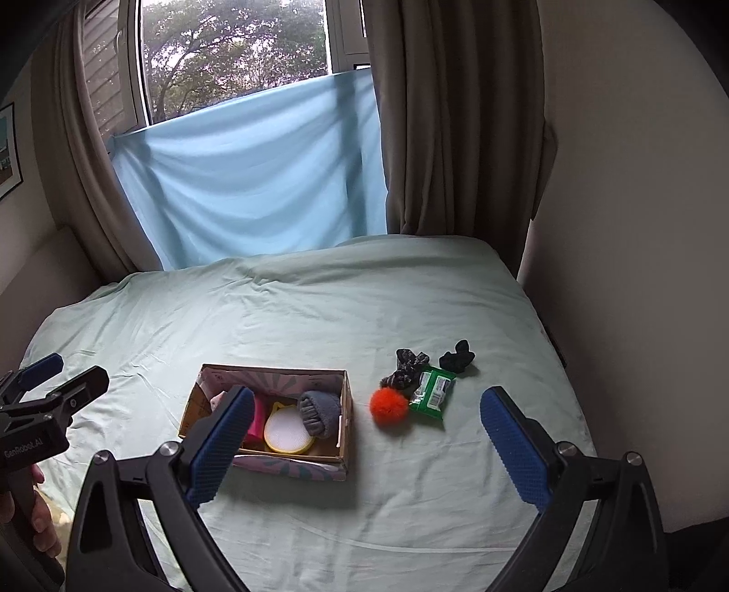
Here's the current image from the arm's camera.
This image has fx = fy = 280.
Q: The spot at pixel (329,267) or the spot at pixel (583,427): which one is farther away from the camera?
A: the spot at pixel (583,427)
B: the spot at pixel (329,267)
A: B
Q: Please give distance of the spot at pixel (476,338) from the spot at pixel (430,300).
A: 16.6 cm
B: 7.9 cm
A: A
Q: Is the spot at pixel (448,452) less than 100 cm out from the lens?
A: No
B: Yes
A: B
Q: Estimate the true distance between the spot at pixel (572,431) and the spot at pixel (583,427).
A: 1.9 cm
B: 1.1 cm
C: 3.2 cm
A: C
